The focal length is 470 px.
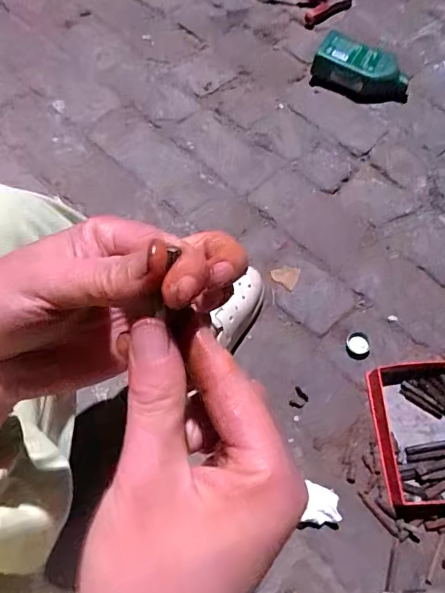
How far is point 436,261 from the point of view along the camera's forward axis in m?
0.91

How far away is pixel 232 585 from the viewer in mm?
147

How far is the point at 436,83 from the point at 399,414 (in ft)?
2.61

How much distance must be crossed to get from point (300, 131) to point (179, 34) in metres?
0.42

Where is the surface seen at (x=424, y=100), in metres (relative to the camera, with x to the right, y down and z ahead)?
(0.462, -0.451, 1.077)

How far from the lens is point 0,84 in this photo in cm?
104.5

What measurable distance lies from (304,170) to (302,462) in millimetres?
579

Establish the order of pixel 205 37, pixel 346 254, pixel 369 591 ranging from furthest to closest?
pixel 205 37 > pixel 346 254 > pixel 369 591

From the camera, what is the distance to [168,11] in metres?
1.25

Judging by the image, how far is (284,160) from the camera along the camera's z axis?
99.7 cm

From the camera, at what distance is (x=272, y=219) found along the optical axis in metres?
0.93

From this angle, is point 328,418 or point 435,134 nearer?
point 328,418

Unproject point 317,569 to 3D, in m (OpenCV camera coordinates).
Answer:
(0.137, 0.392, 0.676)

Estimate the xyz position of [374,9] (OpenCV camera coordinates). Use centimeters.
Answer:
(39.3, -74.3, 121.6)

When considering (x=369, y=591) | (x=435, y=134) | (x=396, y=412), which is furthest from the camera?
(x=435, y=134)

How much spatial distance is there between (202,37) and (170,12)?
0.533ft

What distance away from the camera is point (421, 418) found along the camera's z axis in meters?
0.76

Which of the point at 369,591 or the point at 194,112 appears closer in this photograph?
the point at 369,591

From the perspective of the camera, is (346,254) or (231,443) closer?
(231,443)

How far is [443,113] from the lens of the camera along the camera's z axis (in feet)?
3.47

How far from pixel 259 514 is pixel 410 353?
2.387 feet

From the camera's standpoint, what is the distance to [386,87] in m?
1.07

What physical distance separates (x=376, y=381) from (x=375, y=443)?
0.10 m
